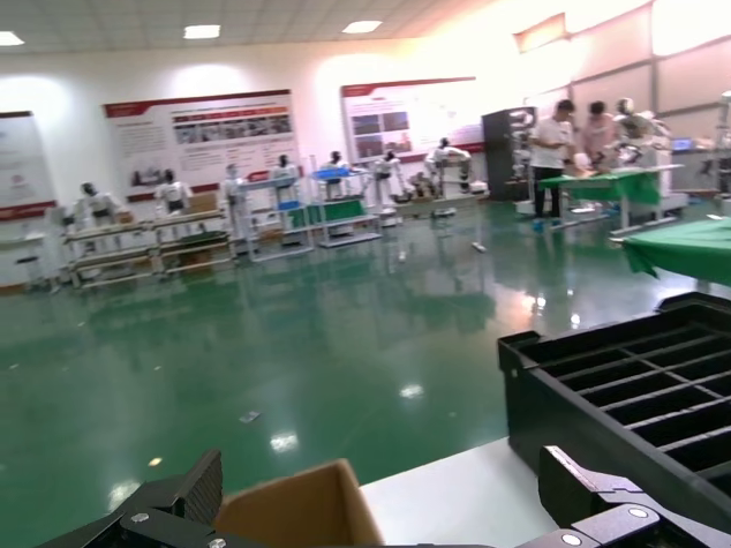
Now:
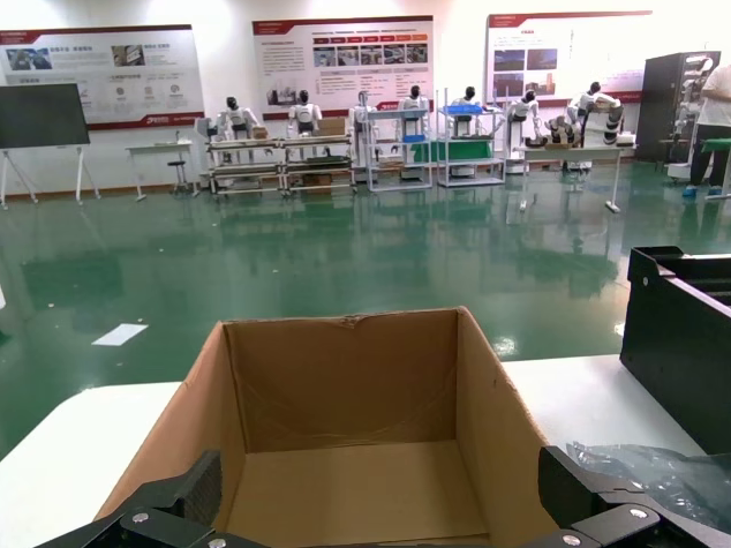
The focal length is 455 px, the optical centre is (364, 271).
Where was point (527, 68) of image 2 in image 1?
[384, 130]
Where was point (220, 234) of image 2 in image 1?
[91, 331]
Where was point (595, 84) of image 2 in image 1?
[444, 140]
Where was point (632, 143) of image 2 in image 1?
[483, 190]
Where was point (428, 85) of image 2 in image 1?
[295, 153]
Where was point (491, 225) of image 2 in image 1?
[377, 279]
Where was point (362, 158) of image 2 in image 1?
[240, 230]
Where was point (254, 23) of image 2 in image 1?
[105, 106]
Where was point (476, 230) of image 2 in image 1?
[364, 285]
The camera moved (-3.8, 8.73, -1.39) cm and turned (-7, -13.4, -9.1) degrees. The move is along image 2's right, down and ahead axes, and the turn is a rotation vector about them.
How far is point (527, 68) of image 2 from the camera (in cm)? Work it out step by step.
Match in image 1: (384, 130)
Lens distortion: small
With the camera's turn undone = (384, 130) rotated by (7, 13.4, 9.1) degrees = (527, 73)
Parallax in y = 73 - 68 = 5 px, too small to triangulate
Estimated depth ~ 662.7 cm
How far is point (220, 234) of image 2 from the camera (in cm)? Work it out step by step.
Match in image 1: (91, 331)
Lens distortion: small
With the camera's turn undone = (91, 331) rotated by (7, 13.4, 9.1) degrees = (219, 240)
Parallax in y = 240 - 234 = 6 px, too small to triangulate
Estimated depth ~ 461.5 cm
